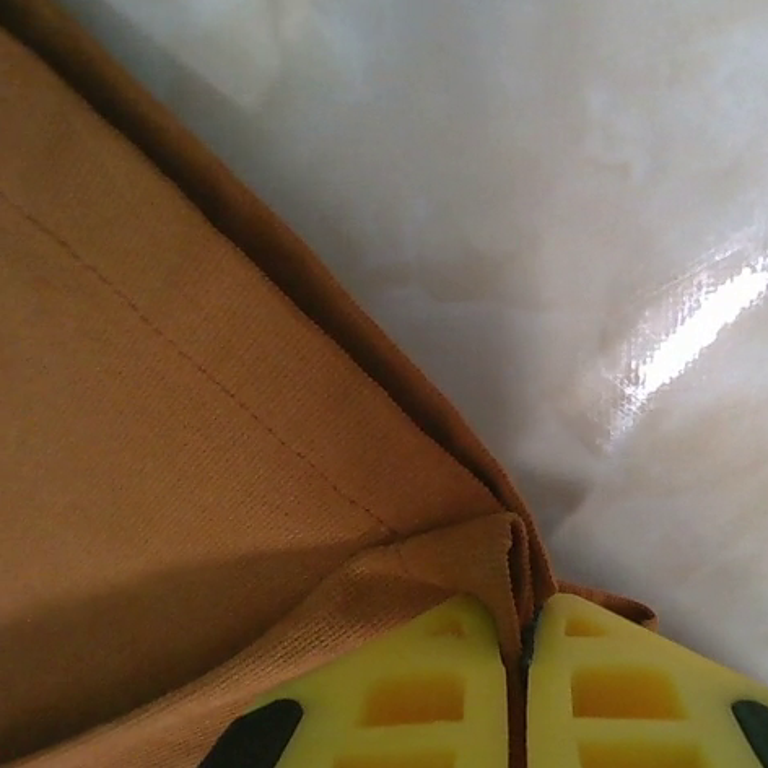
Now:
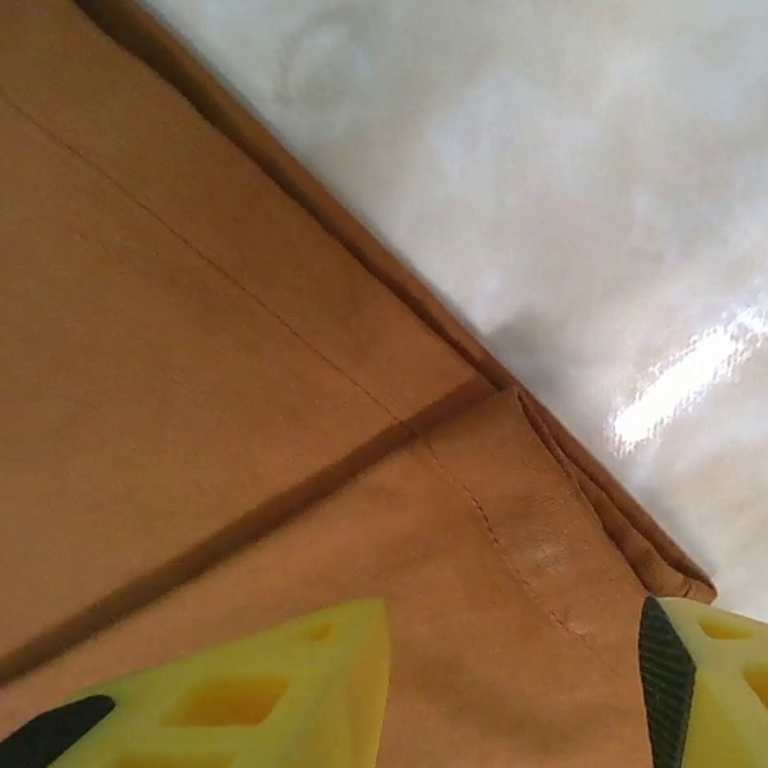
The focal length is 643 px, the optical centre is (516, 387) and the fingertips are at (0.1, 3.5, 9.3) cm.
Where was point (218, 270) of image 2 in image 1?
[47, 234]
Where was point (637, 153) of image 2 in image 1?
[584, 30]
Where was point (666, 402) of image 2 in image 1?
[646, 350]
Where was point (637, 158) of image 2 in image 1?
[585, 37]
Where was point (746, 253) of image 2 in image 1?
[735, 158]
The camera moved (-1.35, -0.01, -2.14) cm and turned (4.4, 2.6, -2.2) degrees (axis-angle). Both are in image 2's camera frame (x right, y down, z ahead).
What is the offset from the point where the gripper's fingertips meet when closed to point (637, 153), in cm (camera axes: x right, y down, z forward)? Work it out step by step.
Same point in image 1: (584, 30)
Lens distortion: small
Corrected for the turn = (584, 30) rotated by (-4.4, -2.6, 2.2) degrees = (565, 96)
Shift in x = 565 - 637 = -72 px
Pixels from centre = 565 - 516 = 49 px
Depth = (focal length × move right - pixels from centre × move ahead) / shift = (643 × (-1.35) - 49 × (-2.14)) / (-72) = (-868.05 - (-104.86)) / (-72) = -763.19 / (-72) = 10.6 cm
Right of the camera = (x - centre x) × depth / focal length = (637 - 516) × 10.6 / 643 = 2.0 cm
Down from the camera = (y - centre y) × depth / focal length = (153 - 387) × 10.6 / 643 = -3.9 cm
From the fingertips = (right, down, depth) - fingertips = (2.0, -3.9, 10.6) - (0.1, 3.5, 9.3) = (1.9, -7.4, 1.3) cm
Would closing now pinch that exact spot? no
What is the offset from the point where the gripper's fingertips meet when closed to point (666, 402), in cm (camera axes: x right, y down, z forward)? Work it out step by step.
Same point in image 1: (646, 350)
Lens distortion: small
Corrected for the turn = (646, 350) rotated by (-4.4, -2.6, 2.2) degrees = (616, 404)
Shift in x = 616 - 666 = -50 px
Pixels from centre = 616 - 516 = 100 px
Depth = (focal length × move right - pixels from centre × move ahead) / shift = (643 × (-1.35) - 100 × (-2.14)) / (-50) = (-868.05 - (-214)) / (-50) = -654.05 / (-50) = 13.1 cm
Right of the camera = (x - centre x) × depth / focal length = (666 - 516) × 13.1 / 643 = 3.1 cm
Down from the camera = (y - centre y) × depth / focal length = (402 - 387) × 13.1 / 643 = 0.3 cm
From the fingertips = (right, down, depth) - fingertips = (3.1, 0.3, 13.1) - (0.1, 3.5, 9.3) = (3.0, -3.2, 3.8) cm
Would closing now pinch that exact spot? no
